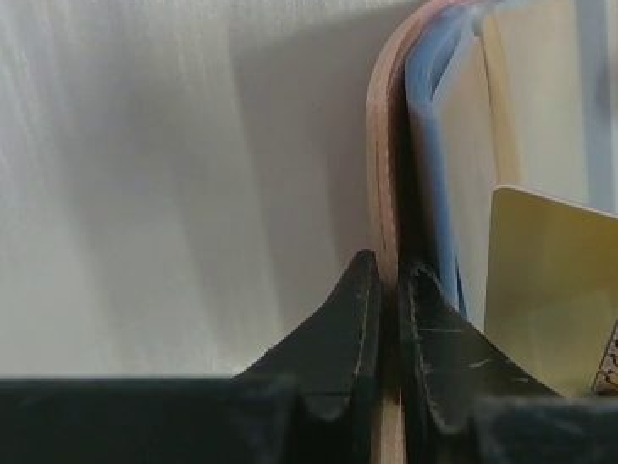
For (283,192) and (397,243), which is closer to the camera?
(397,243)

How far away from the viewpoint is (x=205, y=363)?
162 millimetres

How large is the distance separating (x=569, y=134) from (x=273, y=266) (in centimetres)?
10.3

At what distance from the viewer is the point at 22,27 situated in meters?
0.121

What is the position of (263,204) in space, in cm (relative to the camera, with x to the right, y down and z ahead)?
(-1.0, -0.7, 15.8)

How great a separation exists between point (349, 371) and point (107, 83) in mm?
80

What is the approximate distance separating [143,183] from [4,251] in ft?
0.093

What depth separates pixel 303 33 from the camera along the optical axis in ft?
0.490

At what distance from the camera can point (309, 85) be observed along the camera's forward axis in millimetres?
154

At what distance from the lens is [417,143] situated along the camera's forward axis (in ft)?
0.400

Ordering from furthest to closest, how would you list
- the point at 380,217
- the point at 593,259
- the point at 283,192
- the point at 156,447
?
the point at 283,192, the point at 380,217, the point at 593,259, the point at 156,447

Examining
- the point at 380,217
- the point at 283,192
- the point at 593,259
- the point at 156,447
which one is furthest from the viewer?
the point at 283,192

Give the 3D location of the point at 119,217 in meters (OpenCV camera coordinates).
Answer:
(-0.038, -0.003, 0.141)

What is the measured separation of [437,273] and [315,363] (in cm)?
4.9

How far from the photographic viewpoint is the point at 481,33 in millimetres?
168

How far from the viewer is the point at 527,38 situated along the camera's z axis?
0.177 m

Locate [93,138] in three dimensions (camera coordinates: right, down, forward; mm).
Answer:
(-42, -19, 134)

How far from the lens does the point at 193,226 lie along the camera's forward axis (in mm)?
150

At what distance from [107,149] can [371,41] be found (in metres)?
0.067

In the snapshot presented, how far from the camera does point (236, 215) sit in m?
0.155

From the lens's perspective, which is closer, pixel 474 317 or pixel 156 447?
pixel 156 447

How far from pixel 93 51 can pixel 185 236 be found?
1.71 inches

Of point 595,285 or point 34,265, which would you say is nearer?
point 595,285
